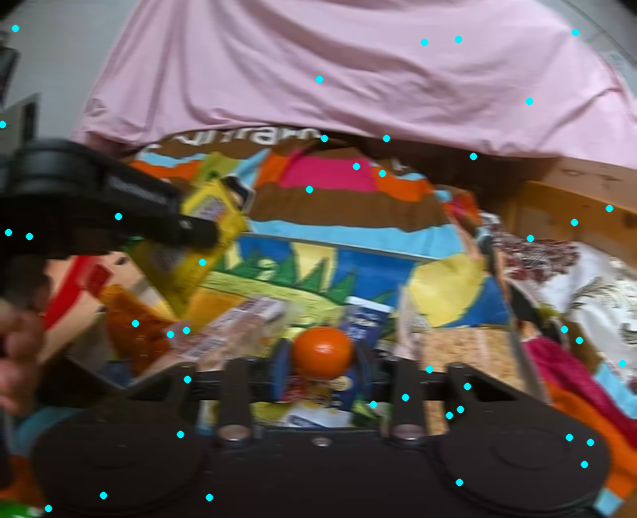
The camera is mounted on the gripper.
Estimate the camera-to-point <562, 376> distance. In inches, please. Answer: about 6.9 inches
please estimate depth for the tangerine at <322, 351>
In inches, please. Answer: about 5.2 inches
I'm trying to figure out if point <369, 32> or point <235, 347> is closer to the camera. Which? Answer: point <235, 347>
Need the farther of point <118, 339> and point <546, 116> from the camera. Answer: point <546, 116>
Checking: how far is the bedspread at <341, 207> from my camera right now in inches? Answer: about 16.7 inches
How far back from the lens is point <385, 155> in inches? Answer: about 22.6 inches
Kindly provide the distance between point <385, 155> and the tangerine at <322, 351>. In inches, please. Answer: about 21.2 inches
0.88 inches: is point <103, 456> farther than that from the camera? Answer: yes
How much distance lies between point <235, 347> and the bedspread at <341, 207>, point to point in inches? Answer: about 11.5 inches
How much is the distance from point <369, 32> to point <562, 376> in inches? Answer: about 26.3 inches
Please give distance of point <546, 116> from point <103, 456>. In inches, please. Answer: about 27.6 inches
